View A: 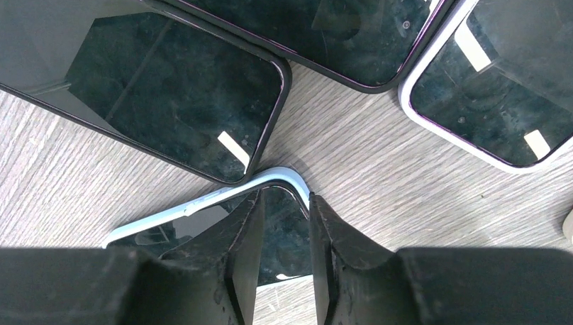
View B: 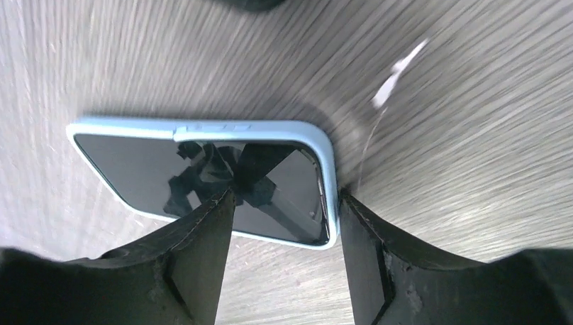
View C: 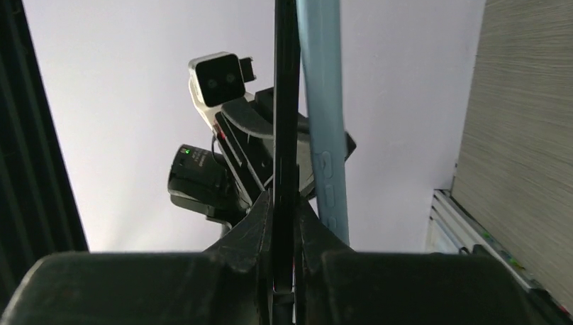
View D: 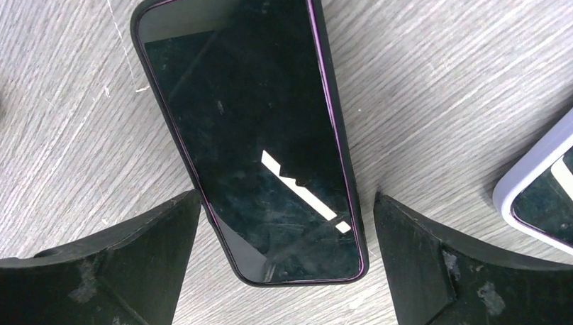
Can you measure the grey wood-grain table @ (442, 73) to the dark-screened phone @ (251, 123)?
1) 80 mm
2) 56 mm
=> 1
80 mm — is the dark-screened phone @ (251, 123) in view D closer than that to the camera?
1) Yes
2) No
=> 2
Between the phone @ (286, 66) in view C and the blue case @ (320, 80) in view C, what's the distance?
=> 12 mm
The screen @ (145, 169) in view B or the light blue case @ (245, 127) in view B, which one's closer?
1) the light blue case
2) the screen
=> 1
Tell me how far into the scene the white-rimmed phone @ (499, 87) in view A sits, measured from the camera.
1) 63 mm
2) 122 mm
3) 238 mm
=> 2
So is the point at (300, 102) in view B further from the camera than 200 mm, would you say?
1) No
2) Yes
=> 1
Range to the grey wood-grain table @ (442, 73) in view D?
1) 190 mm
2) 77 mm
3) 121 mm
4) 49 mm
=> 3
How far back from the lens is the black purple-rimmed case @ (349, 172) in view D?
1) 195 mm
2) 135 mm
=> 2
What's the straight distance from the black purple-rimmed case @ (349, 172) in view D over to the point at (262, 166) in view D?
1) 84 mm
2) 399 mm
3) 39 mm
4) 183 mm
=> 3
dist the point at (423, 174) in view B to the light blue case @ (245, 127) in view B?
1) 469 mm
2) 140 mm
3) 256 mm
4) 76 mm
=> 4
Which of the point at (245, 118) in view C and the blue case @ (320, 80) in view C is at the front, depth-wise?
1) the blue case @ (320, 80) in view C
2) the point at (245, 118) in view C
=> 1
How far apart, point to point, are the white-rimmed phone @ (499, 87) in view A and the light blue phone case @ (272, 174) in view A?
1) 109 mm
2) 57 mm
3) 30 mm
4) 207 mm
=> 1
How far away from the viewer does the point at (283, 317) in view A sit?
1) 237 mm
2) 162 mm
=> 1
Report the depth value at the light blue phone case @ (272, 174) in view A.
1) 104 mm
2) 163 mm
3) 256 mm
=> 2
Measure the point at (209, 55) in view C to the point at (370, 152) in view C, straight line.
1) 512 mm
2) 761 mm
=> 1
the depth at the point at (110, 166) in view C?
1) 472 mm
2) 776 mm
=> 2
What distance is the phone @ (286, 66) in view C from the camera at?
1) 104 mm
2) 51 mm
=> 1
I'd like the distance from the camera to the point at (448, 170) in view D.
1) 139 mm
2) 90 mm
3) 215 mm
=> 1
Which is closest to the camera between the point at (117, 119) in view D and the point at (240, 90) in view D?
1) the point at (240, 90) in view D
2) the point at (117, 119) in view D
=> 1
